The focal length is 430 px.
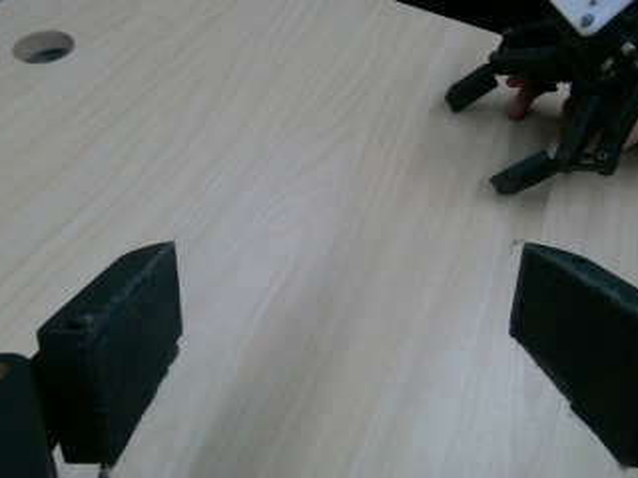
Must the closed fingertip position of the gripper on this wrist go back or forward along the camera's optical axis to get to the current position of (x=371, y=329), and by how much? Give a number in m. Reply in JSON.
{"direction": "forward", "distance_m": 0.141}

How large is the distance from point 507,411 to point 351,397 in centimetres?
8.6

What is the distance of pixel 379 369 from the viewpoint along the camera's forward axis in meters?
0.24

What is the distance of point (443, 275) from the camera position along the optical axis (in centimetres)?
28.0

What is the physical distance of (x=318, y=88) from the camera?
0.37 meters

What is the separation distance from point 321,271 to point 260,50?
23.5cm

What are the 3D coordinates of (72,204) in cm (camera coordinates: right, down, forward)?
(-16.3, -2.3, 28.2)

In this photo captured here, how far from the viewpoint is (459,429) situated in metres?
0.23

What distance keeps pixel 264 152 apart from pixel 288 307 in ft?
0.42

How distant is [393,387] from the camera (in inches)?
9.36

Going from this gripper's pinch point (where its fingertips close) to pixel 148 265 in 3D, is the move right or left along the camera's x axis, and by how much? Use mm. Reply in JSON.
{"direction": "left", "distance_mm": 40}

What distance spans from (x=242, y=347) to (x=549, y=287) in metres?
0.18

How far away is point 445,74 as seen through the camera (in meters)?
0.40

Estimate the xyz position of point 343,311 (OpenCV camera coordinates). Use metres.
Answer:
(0.015, 0.043, 0.259)

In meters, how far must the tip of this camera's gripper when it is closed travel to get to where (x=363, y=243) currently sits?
0.17

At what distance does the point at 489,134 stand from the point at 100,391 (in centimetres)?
36.0

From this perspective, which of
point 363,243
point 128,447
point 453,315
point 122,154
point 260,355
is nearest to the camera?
point 128,447

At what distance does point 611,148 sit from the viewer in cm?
27.3

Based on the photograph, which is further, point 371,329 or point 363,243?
point 363,243

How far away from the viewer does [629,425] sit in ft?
0.22

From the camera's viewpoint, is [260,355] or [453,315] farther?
[453,315]

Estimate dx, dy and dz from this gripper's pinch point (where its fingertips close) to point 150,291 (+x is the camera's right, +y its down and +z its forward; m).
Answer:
(-0.039, 0.002, -0.032)

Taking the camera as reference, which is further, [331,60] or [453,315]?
[331,60]

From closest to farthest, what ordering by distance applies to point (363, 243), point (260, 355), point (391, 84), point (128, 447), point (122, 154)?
point (128, 447) < point (260, 355) < point (363, 243) < point (122, 154) < point (391, 84)

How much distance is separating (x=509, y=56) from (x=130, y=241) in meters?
0.31

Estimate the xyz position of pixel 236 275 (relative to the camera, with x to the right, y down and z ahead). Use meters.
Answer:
(-0.051, 0.023, 0.265)

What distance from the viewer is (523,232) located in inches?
12.06
